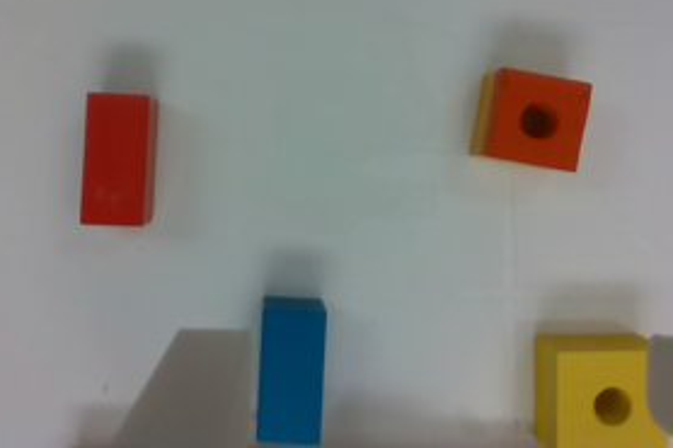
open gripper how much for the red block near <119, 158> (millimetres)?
30 millimetres
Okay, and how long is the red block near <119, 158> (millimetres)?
Around 59 millimetres, longest side.
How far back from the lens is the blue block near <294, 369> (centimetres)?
Looks like 33.4 centimetres.
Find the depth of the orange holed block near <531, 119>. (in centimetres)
The depth is 34.5 centimetres.
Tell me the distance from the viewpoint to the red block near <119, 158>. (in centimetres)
Somewhere near 33.4 centimetres.
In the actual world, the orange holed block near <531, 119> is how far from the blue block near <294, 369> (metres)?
Close to 0.157 metres.
